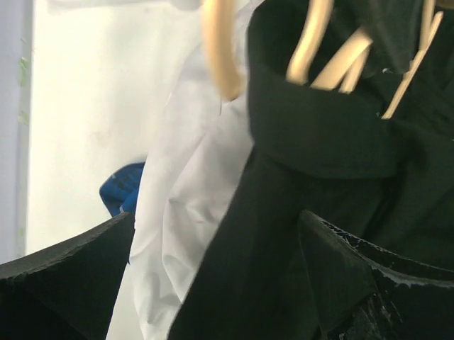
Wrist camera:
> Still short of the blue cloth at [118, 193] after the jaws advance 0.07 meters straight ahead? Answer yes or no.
yes
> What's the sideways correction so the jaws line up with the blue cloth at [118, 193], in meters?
0.11 meters to the left
